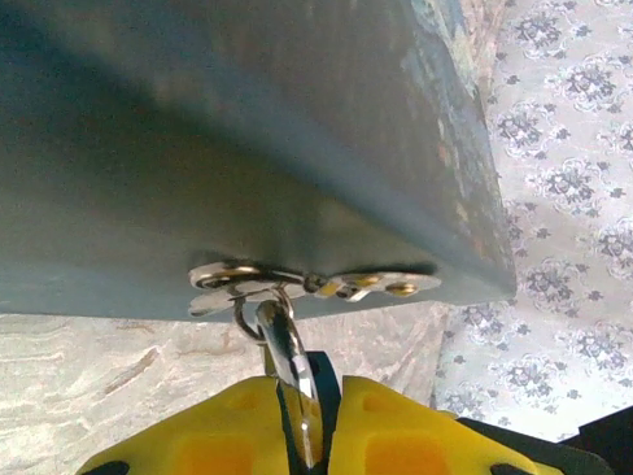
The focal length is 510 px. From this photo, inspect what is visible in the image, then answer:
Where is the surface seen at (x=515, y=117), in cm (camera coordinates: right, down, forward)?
(23.8, -14.4, 61.0)

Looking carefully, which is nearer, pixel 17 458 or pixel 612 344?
pixel 17 458

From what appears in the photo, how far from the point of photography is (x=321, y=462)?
69 mm

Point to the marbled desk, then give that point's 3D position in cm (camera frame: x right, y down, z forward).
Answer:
(11, 400), at (-8.7, 4.7, 14.3)

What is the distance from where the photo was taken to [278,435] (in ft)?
0.231

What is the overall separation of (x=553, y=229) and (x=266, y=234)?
60.1 cm

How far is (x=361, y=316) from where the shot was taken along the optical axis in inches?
14.33

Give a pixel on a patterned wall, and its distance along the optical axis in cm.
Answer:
(606, 166), 56.7 cm

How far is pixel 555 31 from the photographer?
584mm

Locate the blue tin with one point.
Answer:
[205, 101]

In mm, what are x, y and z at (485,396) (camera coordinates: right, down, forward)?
(209, 196, 640)

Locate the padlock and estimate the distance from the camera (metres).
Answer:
(292,378), 0.072 metres

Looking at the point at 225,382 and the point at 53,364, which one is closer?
the point at 53,364

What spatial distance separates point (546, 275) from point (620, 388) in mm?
142

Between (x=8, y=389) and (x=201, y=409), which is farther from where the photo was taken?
(x=8, y=389)

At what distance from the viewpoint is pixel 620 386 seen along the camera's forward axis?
57.1cm

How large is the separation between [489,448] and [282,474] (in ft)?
0.090

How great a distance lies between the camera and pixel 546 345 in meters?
0.605

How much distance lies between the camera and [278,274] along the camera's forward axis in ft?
0.265

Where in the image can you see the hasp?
(327, 283)

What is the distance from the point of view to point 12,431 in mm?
146
